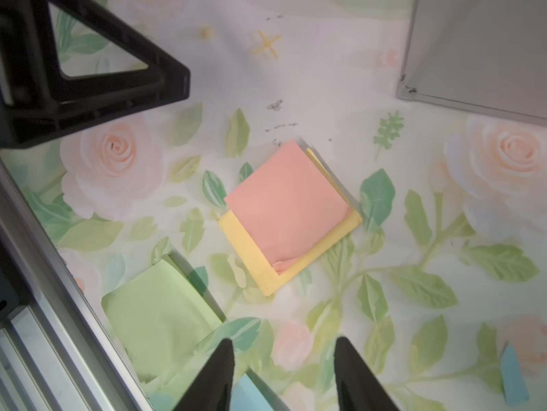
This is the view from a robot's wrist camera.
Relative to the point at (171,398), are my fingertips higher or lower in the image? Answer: The fingertips are higher in the image.
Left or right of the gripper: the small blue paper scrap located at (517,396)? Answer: I'm going with right.
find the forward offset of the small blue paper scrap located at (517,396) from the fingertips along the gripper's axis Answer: 4.3 cm along the approach axis.
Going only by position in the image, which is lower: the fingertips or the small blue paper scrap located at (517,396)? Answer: In the image, the small blue paper scrap located at (517,396) appears lower than the fingertips.
